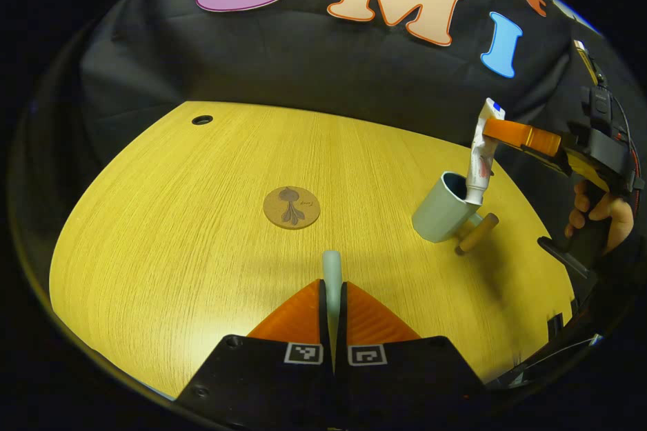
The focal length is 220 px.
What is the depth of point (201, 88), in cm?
45.8
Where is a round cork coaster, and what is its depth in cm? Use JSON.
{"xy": [292, 208], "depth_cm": 29.9}
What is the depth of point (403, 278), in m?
0.25
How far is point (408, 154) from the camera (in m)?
0.50
